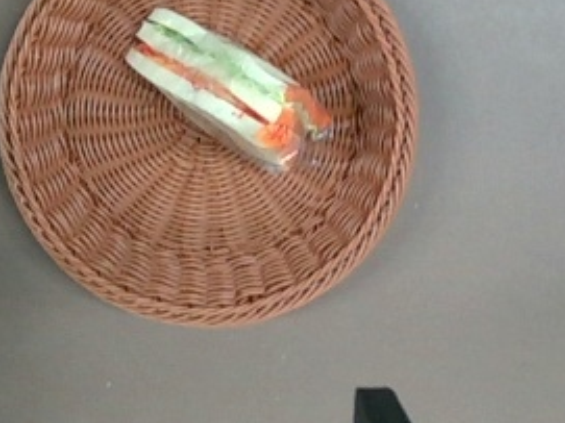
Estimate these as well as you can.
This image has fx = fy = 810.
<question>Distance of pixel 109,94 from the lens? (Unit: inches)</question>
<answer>23.3</answer>
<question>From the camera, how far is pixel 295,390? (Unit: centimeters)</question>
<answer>66.0</answer>
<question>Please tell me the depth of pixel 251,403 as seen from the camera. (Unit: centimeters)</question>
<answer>66.1</answer>
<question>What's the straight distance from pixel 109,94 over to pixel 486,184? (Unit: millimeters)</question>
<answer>295</answer>
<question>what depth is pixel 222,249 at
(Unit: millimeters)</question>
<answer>619</answer>
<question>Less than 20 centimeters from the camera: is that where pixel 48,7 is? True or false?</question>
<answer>false</answer>
